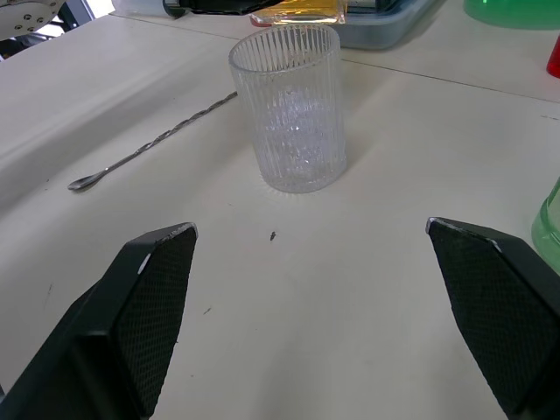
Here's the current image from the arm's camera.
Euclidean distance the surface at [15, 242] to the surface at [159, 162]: 5.0 inches
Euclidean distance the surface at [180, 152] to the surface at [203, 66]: 7.1 inches
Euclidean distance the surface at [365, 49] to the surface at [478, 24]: 5.1 inches
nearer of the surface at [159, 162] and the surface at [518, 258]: the surface at [518, 258]
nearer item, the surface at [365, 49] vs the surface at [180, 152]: the surface at [180, 152]
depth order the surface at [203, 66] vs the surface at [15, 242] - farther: the surface at [203, 66]
